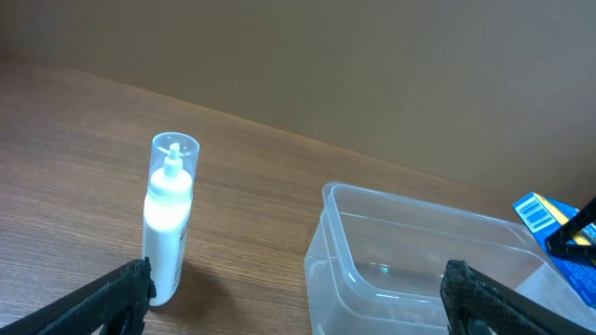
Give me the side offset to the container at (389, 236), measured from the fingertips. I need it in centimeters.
Right 10.4 centimeters.
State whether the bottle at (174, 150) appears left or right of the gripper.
Left.
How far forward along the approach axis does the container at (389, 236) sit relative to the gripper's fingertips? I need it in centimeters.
Approximately 20.5 centimeters.
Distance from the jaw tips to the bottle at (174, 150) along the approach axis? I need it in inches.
Approximately 4.4 inches.
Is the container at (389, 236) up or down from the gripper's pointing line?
Down.
